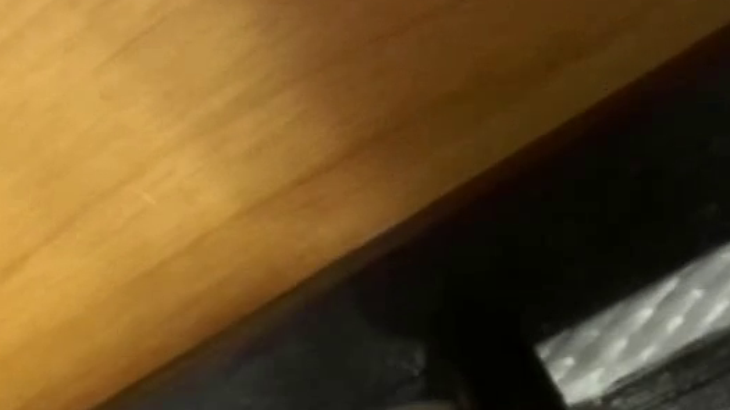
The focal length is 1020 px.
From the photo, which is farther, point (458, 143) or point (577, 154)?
point (458, 143)

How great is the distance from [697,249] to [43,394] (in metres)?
0.15

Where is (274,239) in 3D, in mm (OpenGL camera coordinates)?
(-20, -8, -220)

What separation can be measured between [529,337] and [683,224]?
0.098ft

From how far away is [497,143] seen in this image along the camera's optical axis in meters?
0.21

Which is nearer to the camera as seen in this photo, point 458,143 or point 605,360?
point 605,360

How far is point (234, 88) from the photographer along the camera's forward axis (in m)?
0.21

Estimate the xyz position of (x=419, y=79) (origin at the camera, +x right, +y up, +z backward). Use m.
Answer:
(0.010, 0.024, -0.205)

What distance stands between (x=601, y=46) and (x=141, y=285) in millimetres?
110

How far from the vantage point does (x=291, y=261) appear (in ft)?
0.73

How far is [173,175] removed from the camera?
0.22 meters

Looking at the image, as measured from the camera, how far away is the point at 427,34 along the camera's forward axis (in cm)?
20.2

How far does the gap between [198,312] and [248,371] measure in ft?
0.19

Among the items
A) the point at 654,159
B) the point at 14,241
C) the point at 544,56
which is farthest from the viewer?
the point at 14,241

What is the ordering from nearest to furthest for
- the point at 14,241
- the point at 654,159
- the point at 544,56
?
the point at 654,159 → the point at 544,56 → the point at 14,241

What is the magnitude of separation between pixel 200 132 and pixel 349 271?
60 mm

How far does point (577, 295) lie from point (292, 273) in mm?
76

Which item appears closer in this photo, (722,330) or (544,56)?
(722,330)

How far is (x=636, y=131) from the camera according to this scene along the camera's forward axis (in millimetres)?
154

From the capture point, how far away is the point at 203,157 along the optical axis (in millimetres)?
214

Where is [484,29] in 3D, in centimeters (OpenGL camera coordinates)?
(2.3, 3.3, -20.1)

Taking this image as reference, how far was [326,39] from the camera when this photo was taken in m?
0.20

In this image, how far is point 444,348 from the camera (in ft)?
0.51
